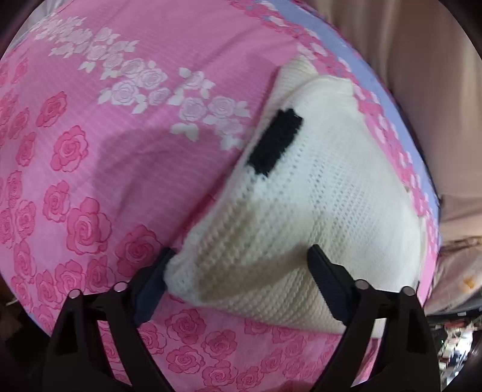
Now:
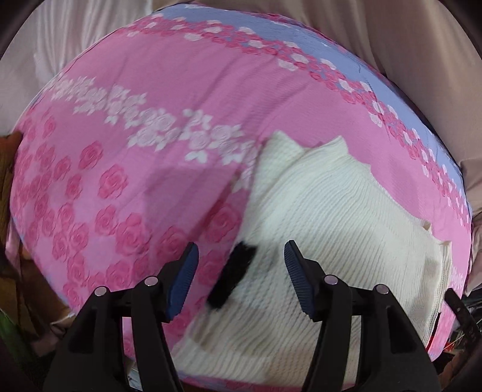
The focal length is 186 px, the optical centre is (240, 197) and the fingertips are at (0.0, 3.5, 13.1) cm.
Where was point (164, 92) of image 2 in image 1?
[161, 43]
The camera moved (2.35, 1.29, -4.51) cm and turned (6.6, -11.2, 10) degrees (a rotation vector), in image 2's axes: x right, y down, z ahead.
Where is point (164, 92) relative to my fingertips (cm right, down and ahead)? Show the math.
Same point in image 1: (161, 43)
Lens distortion: too large to triangulate
Estimated depth ≈ 20.7 cm
Right of the camera ≈ -10.2 cm
Down from the camera ≈ -14.1 cm
Offset = (right, down, depth) − fingertips = (-10.2, -14.1, 20.7) − (0.0, 3.5, 13.1) = (-10.2, -17.6, 7.6) cm
Between the fingers? no
